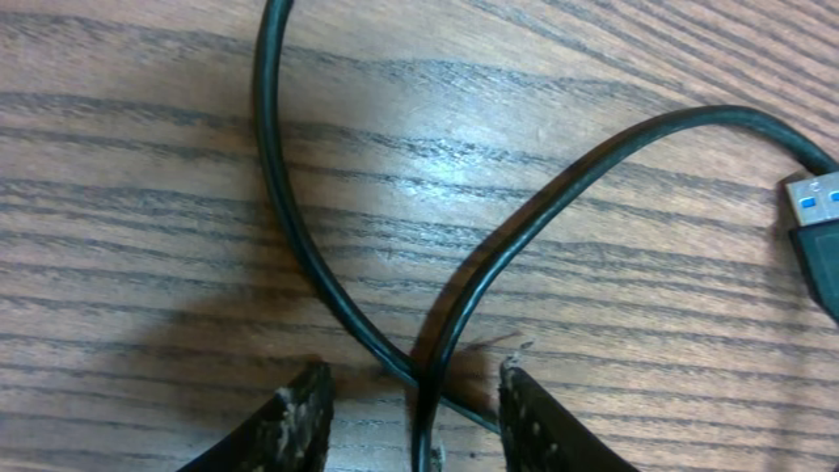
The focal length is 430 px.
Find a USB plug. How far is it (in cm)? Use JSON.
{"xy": [814, 192], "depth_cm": 11.6}
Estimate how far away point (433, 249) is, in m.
0.10
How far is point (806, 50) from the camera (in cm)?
11.5
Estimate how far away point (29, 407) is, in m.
0.09
